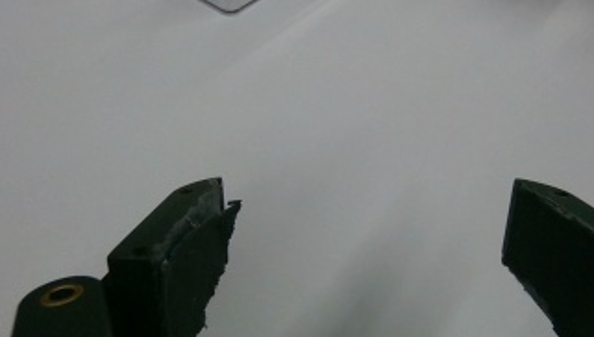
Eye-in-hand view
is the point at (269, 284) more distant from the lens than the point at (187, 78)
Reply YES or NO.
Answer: NO
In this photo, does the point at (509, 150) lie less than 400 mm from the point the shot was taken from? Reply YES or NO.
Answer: YES
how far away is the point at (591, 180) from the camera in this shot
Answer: The distance between the lens and the point at (591, 180) is 203 mm.
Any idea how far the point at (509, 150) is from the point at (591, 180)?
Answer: The actual distance between the point at (509, 150) and the point at (591, 180) is close to 45 mm.
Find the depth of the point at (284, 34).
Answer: The picture puts the point at (284, 34) at a depth of 269 mm.
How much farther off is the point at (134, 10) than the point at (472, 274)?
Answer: Behind the point at (472, 274), at a greater camera distance, sits the point at (134, 10), by 107 mm.
